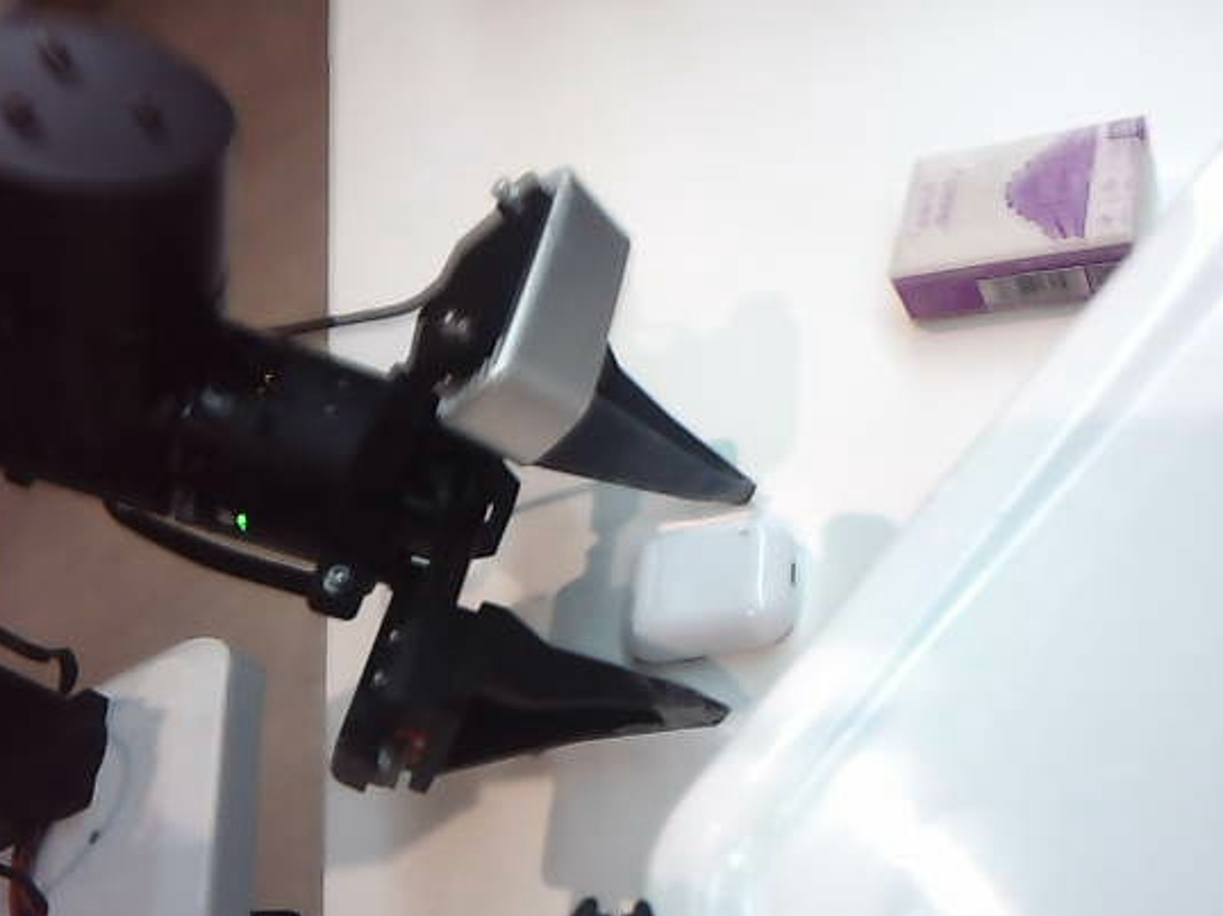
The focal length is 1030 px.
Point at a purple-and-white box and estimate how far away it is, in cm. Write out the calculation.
Position in the image: (1024, 221)
Edge pixels: (895, 248), (1141, 201)
Span in the image = √((1141 − 895)² + (248 − 201)²) = 250 px
Actual span ≈ 7.4 cm
Distance from the camera = focal length × actual span ÷ span in the image = 1030 × 7.4 ÷ 250 = 30.5 cm
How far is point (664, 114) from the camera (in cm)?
49.9
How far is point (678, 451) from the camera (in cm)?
32.1
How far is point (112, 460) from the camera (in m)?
0.248
